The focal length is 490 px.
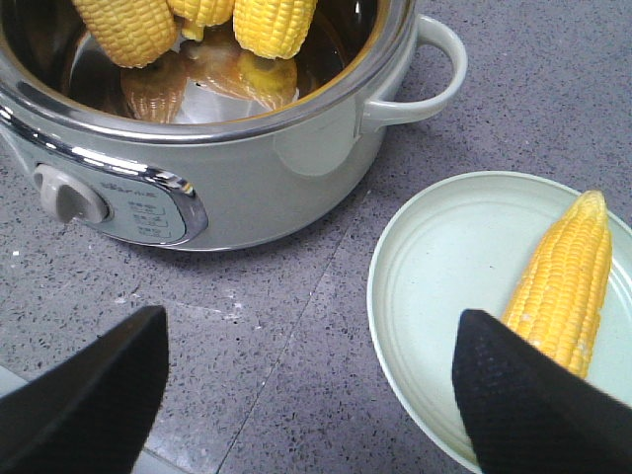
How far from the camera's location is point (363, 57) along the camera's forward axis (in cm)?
24.7

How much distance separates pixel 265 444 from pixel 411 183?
0.676 feet

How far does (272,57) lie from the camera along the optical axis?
322 mm

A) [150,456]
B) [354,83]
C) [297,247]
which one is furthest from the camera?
[297,247]

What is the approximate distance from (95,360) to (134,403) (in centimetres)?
1.5

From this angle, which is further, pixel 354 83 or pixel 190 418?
pixel 190 418

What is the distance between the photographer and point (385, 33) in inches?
9.89

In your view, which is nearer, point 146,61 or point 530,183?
point 146,61

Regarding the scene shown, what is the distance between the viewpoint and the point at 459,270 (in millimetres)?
332

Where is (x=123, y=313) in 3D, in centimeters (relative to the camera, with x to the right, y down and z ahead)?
(-12.1, 5.7, 30.8)

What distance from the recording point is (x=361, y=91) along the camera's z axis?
23.4cm

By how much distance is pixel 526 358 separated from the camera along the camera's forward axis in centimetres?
9.4

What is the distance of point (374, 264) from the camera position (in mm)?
306

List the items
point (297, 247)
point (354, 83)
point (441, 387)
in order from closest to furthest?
point (354, 83), point (441, 387), point (297, 247)

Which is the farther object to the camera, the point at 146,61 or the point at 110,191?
the point at 146,61

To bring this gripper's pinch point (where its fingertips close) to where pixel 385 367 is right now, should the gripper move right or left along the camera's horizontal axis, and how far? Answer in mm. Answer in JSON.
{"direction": "right", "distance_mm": 39}

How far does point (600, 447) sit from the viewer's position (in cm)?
6.6

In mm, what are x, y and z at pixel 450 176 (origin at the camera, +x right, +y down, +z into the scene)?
(103, -35, 375)

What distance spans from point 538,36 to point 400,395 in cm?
36.3

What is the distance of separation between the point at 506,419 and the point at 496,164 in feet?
1.052

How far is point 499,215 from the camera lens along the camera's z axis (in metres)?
0.348

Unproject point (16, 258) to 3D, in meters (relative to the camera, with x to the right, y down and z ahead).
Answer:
(-0.194, 0.023, 0.319)

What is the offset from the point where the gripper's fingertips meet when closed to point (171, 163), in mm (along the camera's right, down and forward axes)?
(-65, -56, 101)

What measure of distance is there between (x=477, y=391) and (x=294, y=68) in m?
0.287

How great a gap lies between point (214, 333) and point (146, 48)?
180mm

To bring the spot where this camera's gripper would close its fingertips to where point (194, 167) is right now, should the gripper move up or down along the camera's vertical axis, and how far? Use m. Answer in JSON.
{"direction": "up", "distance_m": 0.055}

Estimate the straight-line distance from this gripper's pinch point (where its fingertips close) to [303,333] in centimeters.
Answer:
19.6
